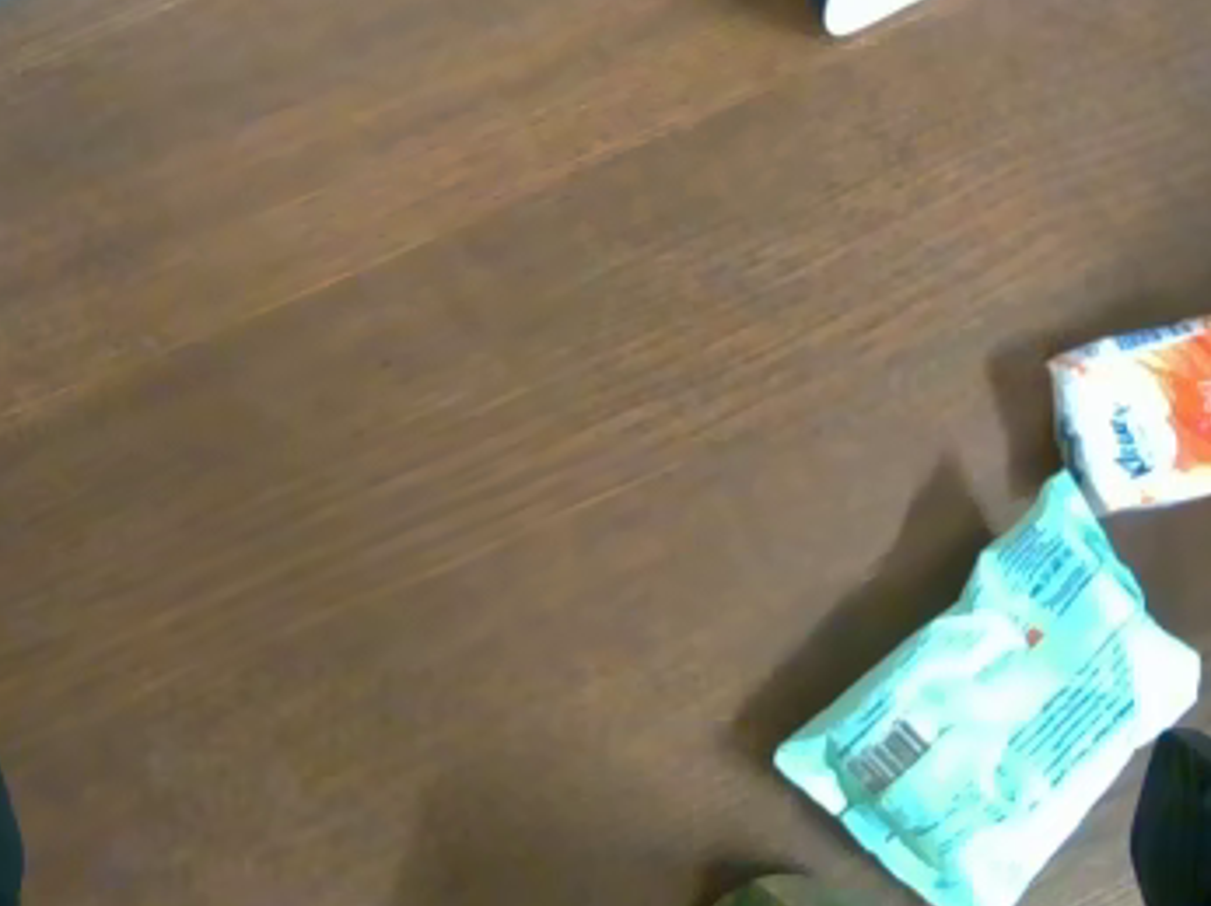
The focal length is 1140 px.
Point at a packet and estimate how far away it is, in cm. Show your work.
Location: (967, 750)
Edge pixels: (875, 854), (1140, 590)
Apparent size = sqrt((1140 - 875)^2 + (854 - 590)^2) = 374 px
Physical size ≈ 11.2 cm
Depth = focal length * physical size / apparent size = 1140 * 11.2 / 374 = 34.1 cm
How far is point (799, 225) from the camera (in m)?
0.40
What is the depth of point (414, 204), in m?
0.40
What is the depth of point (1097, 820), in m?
0.36
